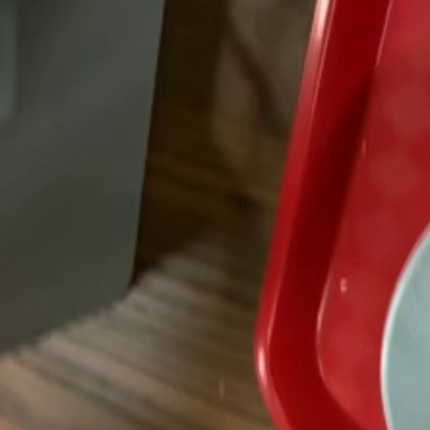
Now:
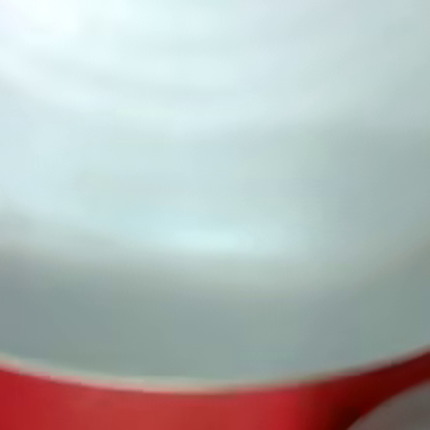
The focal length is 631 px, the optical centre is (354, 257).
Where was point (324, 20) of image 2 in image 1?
out of view
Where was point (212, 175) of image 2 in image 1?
out of view
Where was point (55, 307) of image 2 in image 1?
out of view
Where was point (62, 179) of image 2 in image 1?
out of view
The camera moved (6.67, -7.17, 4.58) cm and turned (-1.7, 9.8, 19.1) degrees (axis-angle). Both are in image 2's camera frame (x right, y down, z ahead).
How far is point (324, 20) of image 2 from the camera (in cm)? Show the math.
In image 1: out of view, so can't triangulate
Depth by eye: about 9.3 cm
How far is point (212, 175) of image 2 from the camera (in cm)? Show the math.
In image 1: out of view, so can't triangulate
Depth by eye: about 10.1 cm
